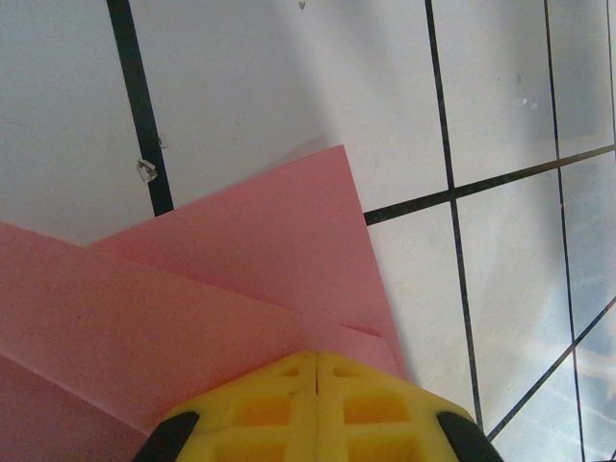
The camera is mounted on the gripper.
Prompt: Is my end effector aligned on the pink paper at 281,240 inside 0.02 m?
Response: No

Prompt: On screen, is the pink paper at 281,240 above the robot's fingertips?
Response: Yes.

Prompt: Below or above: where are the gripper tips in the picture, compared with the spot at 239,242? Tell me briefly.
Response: In the picture, the gripper tips are below the spot at 239,242.

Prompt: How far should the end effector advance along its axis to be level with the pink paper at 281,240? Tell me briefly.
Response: 0.012 m.

